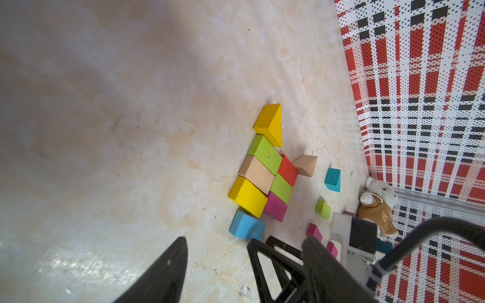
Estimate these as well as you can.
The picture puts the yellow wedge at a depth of 0.222 m.
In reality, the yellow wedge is 0.039 m wide.
